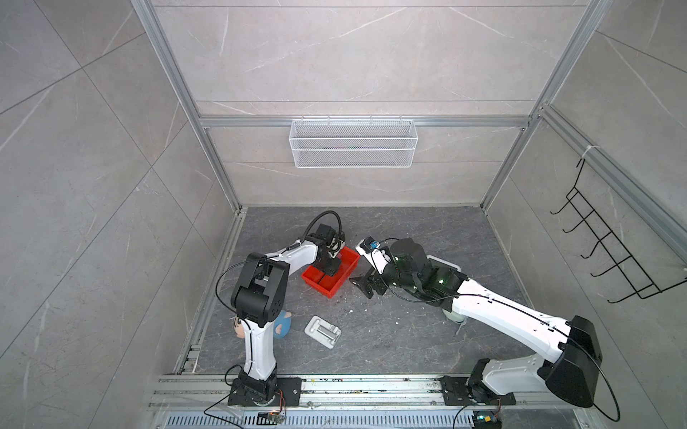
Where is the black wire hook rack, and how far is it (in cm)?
(624, 259), 63.7 cm
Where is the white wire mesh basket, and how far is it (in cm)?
(309, 146), 90.7 cm
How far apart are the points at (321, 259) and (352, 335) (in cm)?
28.9
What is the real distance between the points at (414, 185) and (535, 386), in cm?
84.8
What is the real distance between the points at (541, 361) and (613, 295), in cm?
37.9
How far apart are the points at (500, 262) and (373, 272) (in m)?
0.674
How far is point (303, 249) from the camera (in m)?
0.677
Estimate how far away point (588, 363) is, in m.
0.405
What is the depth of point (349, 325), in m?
0.878
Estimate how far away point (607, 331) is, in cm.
69.7
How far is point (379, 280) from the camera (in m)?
0.656
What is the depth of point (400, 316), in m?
0.902
